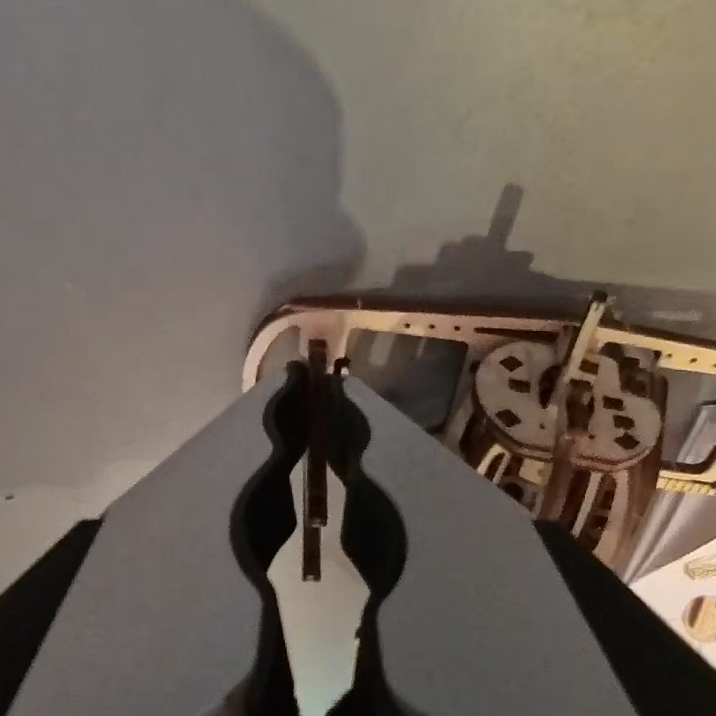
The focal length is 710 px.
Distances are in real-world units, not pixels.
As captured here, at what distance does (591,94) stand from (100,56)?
0.08m

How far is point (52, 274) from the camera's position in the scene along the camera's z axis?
14.1 centimetres

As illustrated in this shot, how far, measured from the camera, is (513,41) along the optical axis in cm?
12.1

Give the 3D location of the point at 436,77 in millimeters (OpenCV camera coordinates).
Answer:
(13, -44, 124)

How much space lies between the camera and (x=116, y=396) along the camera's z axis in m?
0.17

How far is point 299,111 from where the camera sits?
0.13 m

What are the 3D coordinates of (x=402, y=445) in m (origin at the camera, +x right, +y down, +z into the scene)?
(0.007, 0.014, 0.110)

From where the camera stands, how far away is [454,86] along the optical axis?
0.411 ft

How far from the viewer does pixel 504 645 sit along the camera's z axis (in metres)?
0.07

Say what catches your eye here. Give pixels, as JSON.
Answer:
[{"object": "thin dark wooden strip", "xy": [313, 490]}]

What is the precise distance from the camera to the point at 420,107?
12.7 centimetres

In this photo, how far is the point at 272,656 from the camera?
71 mm
